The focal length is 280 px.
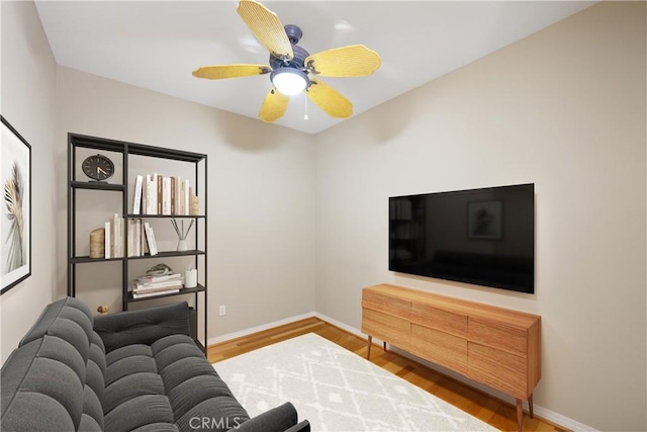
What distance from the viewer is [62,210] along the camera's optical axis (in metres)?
2.38

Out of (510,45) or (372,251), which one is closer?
(510,45)

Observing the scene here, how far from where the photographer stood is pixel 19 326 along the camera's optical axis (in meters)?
1.45

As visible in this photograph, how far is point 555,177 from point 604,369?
1.25 meters

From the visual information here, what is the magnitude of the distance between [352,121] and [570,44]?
2114mm

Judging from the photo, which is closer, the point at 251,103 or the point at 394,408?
the point at 394,408

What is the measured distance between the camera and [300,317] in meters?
3.99

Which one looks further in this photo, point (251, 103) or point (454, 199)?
point (251, 103)

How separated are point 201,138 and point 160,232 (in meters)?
1.12

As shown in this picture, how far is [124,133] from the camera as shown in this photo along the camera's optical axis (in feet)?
8.89

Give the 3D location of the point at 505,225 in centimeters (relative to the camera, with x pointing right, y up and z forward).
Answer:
(140, -7, 217)

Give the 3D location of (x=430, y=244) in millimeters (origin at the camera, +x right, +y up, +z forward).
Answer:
(1013, -269, 2686)

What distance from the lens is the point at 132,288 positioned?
263cm

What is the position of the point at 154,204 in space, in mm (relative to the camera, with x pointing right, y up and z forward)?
(-1498, 98, 2502)

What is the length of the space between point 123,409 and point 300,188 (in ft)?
10.0

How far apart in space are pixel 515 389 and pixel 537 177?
145 cm

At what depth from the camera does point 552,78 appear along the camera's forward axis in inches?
78.3

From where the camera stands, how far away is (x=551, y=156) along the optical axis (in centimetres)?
199

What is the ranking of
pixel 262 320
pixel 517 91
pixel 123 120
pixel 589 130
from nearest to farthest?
pixel 589 130 < pixel 517 91 < pixel 123 120 < pixel 262 320

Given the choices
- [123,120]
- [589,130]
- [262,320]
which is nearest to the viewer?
[589,130]

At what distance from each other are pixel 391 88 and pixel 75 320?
10.0ft

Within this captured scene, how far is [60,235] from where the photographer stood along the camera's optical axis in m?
2.38

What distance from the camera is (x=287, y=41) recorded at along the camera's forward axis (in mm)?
1556
